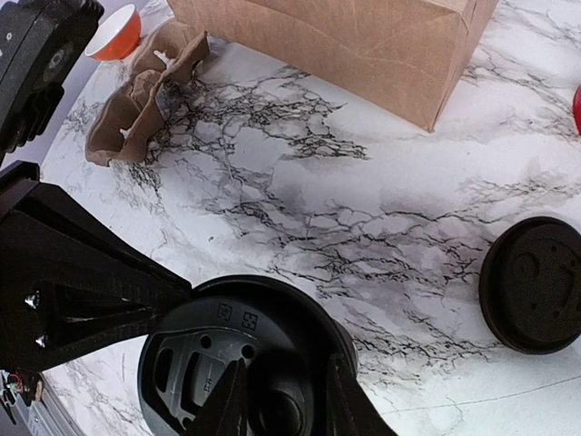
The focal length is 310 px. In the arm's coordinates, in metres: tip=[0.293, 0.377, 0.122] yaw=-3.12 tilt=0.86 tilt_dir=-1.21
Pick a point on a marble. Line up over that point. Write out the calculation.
Marble: at (275, 174)
Spot straight below the gripper: (286, 374)
Gap right in the picture: about -0.051 m
Gap up in the picture: about 0.136 m
Picture right, in the arm's axes = (cos(yaw), sin(yaw)) = (cos(-3.12), sin(-3.12)) = (-1.000, -0.022)
Picture up, in the arm's axes = (-sin(yaw), cos(yaw)) = (0.022, -1.000)
Move = gap right * picture right + gap up * picture up = -0.051 * (-1.000, -0.022) + 0.136 * (0.022, -1.000) = (0.054, -0.135) m
Target = tip + move = (0.293, 0.377) + (0.054, -0.135) = (0.347, 0.242) m
Length of the move = sqrt(0.054^2 + (-0.135)^2) = 0.145 m
Lined up already (within 0.02 m)? 0.145 >= 0.02, so no
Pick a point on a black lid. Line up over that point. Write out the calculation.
Black lid: at (531, 268)
Spot straight below the gripper: (286, 374)
Gap right in the picture: about 0.124 m
Gap up in the picture: about 0.035 m
Picture right, in the arm's axes = (cos(yaw), sin(yaw)) = (cos(-3.12), sin(-3.12)) = (-1.000, -0.022)
Picture up, in the arm's axes = (-sin(yaw), cos(yaw)) = (0.022, -1.000)
Move = gap right * picture right + gap up * picture up = 0.124 * (-1.000, -0.022) + 0.035 * (0.022, -1.000) = (-0.123, -0.038) m
Target = tip + move = (0.293, 0.377) + (-0.123, -0.038) = (0.170, 0.339) m
Length of the move = sqrt((-0.123)^2 + (-0.038)^2) = 0.129 m
Lined up already (within 0.02 m)? 0.129 >= 0.02, so no
